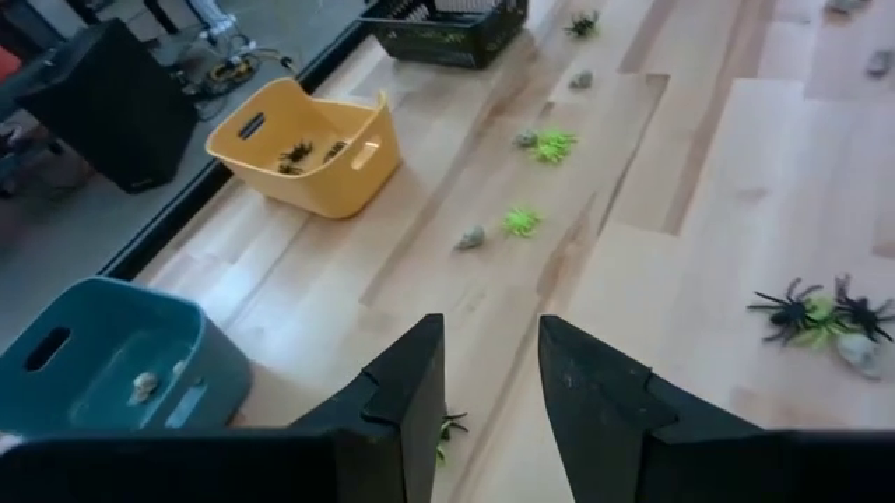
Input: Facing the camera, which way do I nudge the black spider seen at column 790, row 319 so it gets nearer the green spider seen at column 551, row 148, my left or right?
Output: right
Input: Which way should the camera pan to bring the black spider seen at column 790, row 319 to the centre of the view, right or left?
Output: right
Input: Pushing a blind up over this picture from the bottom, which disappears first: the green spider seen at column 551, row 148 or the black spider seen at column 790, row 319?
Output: the black spider
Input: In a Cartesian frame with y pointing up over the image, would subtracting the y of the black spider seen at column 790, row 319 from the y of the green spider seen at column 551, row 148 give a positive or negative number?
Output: positive
